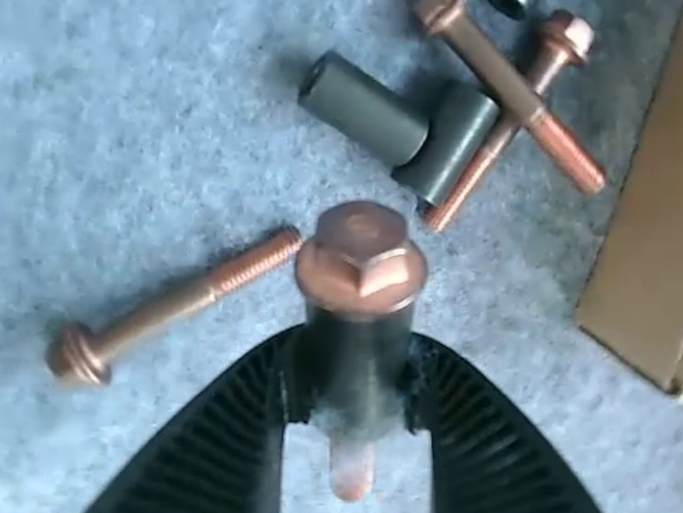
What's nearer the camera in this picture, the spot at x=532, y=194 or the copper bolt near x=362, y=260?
the copper bolt near x=362, y=260

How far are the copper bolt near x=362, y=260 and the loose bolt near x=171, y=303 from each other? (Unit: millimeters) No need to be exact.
roughly 98 mm

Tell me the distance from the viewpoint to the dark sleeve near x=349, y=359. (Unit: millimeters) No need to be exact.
roughly 105 mm

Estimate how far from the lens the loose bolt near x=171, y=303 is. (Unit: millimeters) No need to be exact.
roughly 176 mm

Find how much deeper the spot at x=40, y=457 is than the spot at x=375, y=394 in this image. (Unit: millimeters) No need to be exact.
roughly 77 mm

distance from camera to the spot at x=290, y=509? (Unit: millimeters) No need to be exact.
roughly 214 mm

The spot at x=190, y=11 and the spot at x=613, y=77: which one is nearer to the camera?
the spot at x=190, y=11

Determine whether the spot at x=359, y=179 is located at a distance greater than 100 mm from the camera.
yes

